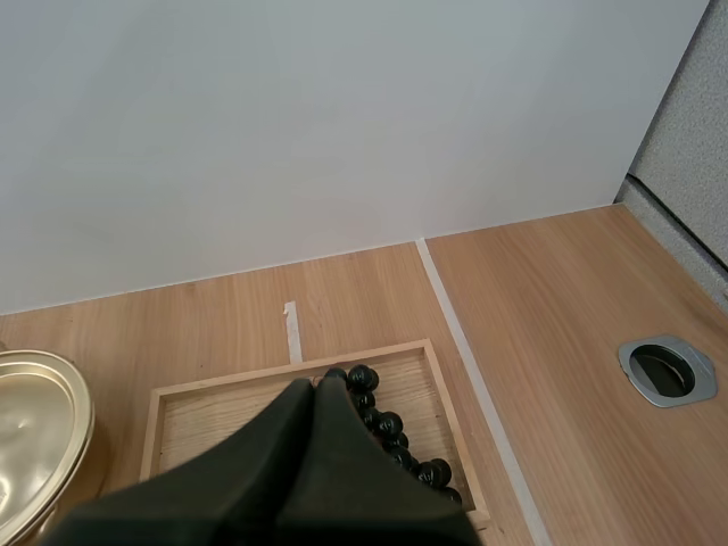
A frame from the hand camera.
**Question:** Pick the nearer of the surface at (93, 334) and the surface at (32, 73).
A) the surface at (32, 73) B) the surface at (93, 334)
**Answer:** A)

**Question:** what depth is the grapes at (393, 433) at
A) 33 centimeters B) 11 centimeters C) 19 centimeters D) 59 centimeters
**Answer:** A)

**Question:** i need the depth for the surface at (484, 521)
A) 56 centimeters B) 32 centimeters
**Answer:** B)

